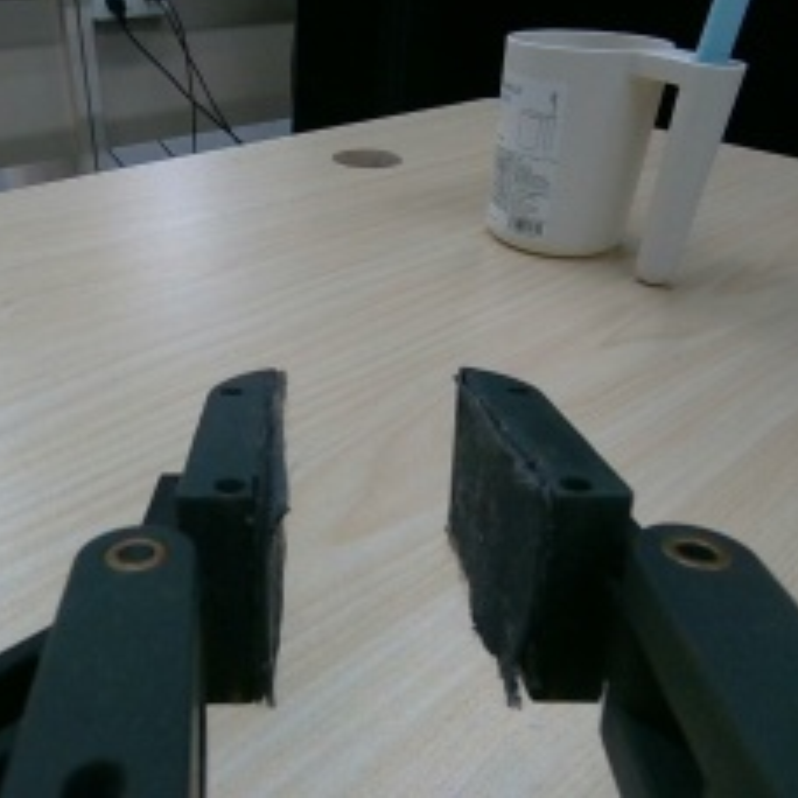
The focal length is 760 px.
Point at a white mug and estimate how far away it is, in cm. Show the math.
Position in the image: (582, 75)
Edge pixels: (500, 120), (703, 174)
Apparent size = √((703 - 500)² + (174 - 120)²) = 210 px
Real size ≈ 9.4 cm
Depth = focal length · real size / apparent size = 760 · 9.4 / 210 = 34.0 cm
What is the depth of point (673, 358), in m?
0.30
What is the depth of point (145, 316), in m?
0.32
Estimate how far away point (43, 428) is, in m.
0.25
